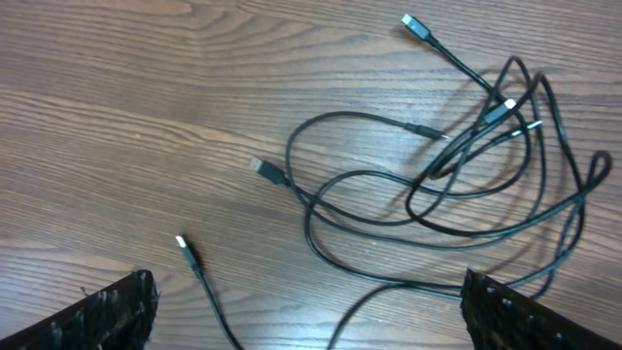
Determine the distance from the point at column 395, row 173 to the point at column 369, row 118. (Unit: metres) Format: JSON
=> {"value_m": 0.061}
Determine the distance from the point at column 248, row 244 to the point at column 504, row 173. (Unit: metres) Format: JSON
=> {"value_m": 0.266}
Determine the distance from the point at column 84, row 146 to the point at column 549, row 127. (Unit: metres) Format: JSON
=> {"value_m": 0.479}
From the camera, how far is the point at column 504, row 173? (Unit: metres) Format: JSON
=> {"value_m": 0.307}
i need the depth for the point at column 84, row 146
(Unit: metres) Format: JSON
=> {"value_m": 0.339}
Find the depth of the point at column 472, row 153. (Unit: metres) Format: JSON
=> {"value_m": 0.308}
Let me know whether the point at column 369, row 118 is farther from the camera than 0.1 m. Format: JSON
=> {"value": true}
The point at column 395, row 173 — depth? (Unit: metres) Format: JSON
=> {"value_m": 0.315}
